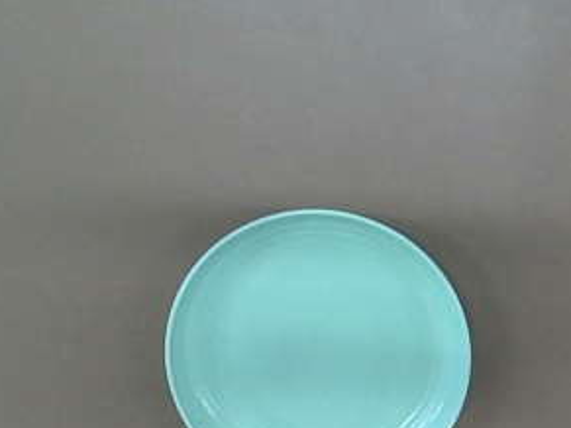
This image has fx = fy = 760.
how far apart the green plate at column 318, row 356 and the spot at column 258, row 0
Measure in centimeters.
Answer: I get 23.2 centimeters.
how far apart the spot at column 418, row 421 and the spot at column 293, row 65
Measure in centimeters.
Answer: I get 24.7 centimeters.
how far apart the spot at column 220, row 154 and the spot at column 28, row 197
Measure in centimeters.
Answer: I get 13.1 centimeters.
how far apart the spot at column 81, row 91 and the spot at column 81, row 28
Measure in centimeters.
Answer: I get 3.9 centimeters.
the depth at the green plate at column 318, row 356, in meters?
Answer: That's 0.509 meters.
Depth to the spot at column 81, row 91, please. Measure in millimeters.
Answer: Looks like 504 millimeters.
